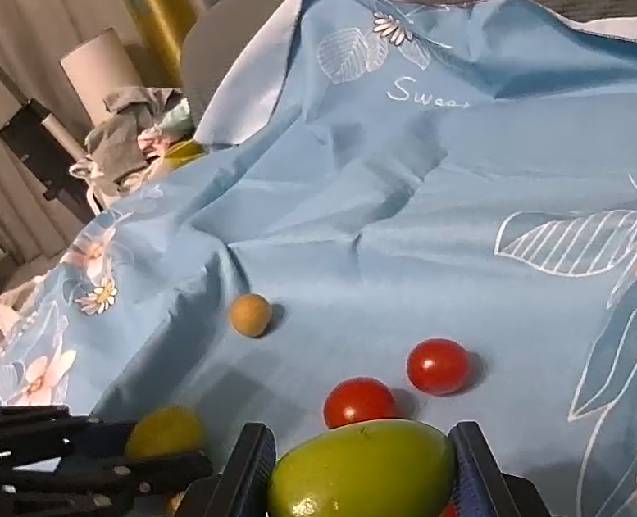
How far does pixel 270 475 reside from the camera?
10.5 centimetres

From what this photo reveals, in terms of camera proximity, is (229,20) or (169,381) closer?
(169,381)

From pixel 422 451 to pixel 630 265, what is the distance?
167 mm

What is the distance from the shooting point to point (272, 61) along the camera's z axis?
0.598 m

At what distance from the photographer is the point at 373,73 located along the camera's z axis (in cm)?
53.1

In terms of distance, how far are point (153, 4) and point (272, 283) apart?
1066 mm

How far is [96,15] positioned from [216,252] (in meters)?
1.222

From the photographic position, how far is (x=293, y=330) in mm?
301

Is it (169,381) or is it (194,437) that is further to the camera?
(169,381)

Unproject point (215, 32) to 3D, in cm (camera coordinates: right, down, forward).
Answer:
(-15.5, -33.2, 67.9)

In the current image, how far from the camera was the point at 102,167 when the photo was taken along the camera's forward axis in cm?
75.0

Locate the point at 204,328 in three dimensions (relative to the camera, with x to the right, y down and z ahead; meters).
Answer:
(-0.075, 0.045, 0.325)

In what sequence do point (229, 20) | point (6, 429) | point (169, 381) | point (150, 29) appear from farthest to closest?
1. point (150, 29)
2. point (229, 20)
3. point (169, 381)
4. point (6, 429)

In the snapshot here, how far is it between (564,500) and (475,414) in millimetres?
58

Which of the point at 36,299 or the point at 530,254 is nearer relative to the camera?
the point at 530,254

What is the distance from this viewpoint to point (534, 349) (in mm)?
215

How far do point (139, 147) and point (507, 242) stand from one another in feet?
2.242

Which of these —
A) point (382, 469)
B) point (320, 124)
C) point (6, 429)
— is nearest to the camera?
point (382, 469)

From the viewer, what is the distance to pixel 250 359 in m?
0.295

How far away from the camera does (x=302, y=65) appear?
577 mm

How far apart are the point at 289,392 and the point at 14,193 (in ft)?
6.814

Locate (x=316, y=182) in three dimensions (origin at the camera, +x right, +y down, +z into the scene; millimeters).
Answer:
(-2, -69, 451)

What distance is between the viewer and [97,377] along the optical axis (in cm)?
34.4
